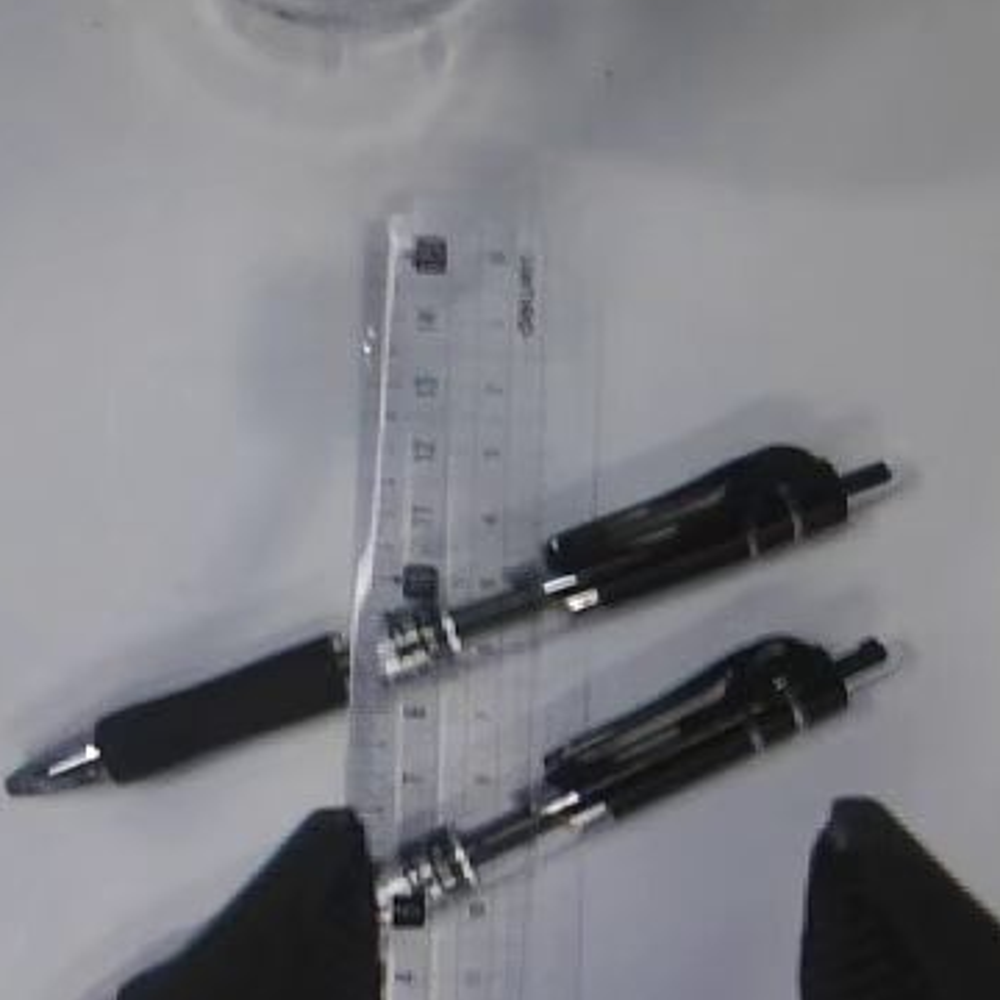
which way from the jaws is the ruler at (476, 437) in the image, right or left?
left
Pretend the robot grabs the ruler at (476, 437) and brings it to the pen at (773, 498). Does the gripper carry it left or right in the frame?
right
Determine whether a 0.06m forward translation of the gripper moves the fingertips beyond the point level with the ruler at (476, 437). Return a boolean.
false
